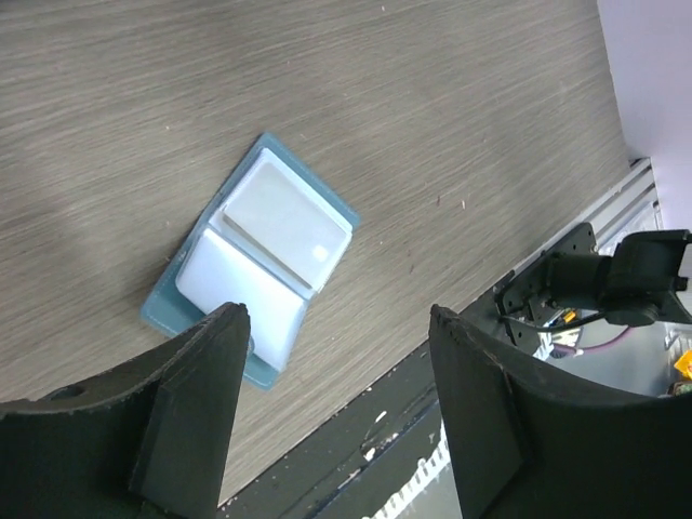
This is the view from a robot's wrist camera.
distance camera to the spot at (25, 131)	235 millimetres
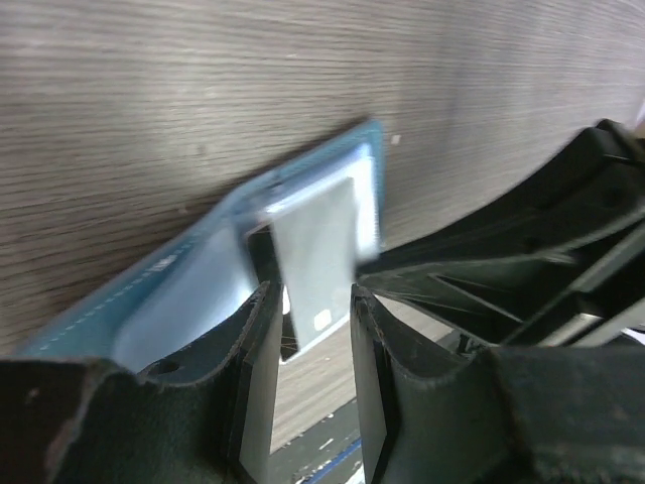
distance camera to the spot at (135, 56)	110 millimetres
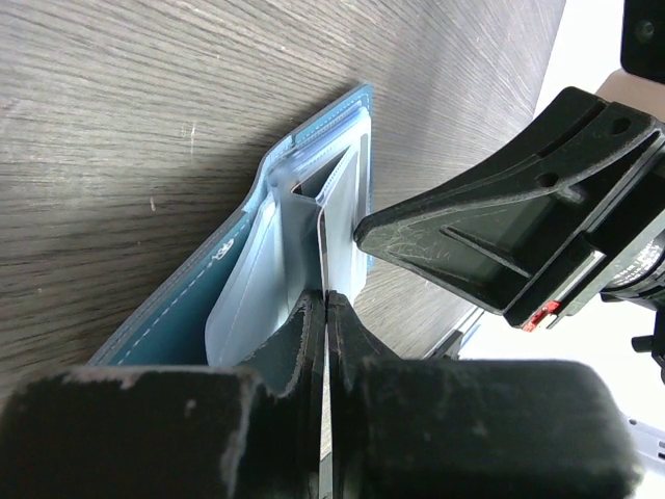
distance camera to the spot at (631, 398)	594 millimetres
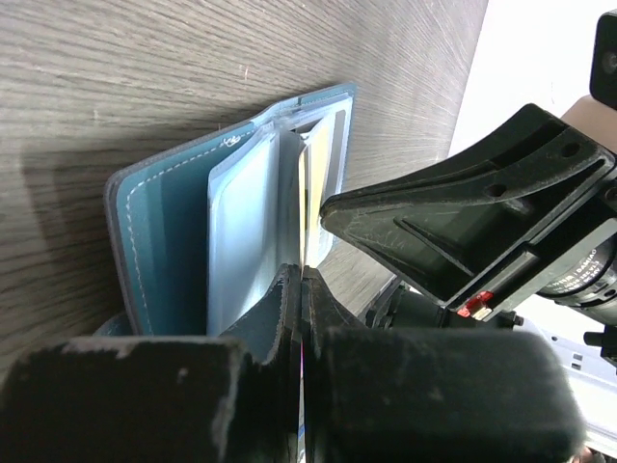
distance camera to the spot at (120, 65)	90 millimetres
